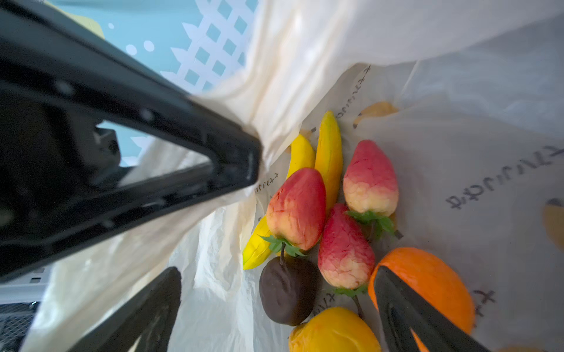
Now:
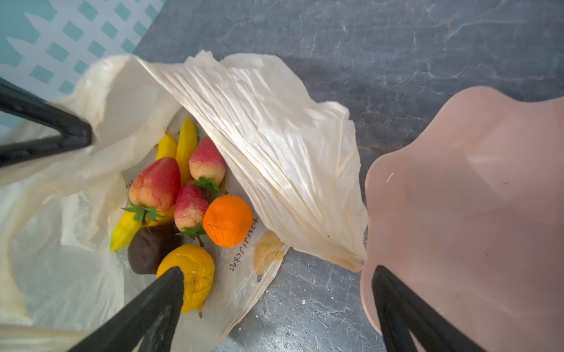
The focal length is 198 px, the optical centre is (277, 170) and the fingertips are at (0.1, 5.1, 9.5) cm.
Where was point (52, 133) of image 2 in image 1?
[199, 161]
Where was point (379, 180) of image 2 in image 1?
out of view
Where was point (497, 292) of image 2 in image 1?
out of view
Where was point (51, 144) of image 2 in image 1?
[198, 185]
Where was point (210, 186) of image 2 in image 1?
[376, 224]
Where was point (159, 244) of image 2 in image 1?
[298, 291]
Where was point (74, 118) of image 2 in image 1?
[237, 130]
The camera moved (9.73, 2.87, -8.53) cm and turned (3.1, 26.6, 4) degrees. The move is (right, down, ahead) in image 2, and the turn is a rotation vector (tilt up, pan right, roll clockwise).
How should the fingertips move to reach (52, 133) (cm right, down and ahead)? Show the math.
Same point in image 1: (199, 161)
Lens distortion: small
Without the rotation = (199, 161) rotated by (-3.1, -26.6, -4) degrees = (56, 182)
Disparity in y = 182 − 133 = 49 px
Pixels from centre = 182 − 170 = 12 px
Depth = (focal length × move down − pixels from centre × move ahead) ÷ disparity = (198 × 2.87 − 12 × (-8.53)) ÷ 49 = (568.26 − (-102.36)) ÷ 49 = 670.62 ÷ 49 = 13.7 cm
Right of the camera ≈ -15.6 cm
Down from the camera ≈ -2.4 cm
From the fingertips = (right, down, depth) − fingertips = (-15.6, -2.4, 13.7) − (0.1, 5.1, 9.5) = (-15.7, -7.5, 4.2) cm
Between the fingers? no
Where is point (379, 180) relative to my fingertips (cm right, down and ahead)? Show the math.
Same point in image 1: out of view, so can't triangulate
Estimated depth ≈ 17.4 cm
Right of the camera = (x − centre x) × depth ÷ focal length = (379 − 277) × 17.4 ÷ 198 = 9.0 cm
Down from the camera = (y − centre y) × depth ÷ focal length = (180 − 170) × 17.4 ÷ 198 = 0.9 cm
From the fingertips = (right, down, depth) − fingertips = (9.0, 0.9, 17.4) − (0.1, 5.1, 9.5) = (8.9, -4.2, 7.9) cm
Between the fingers? no
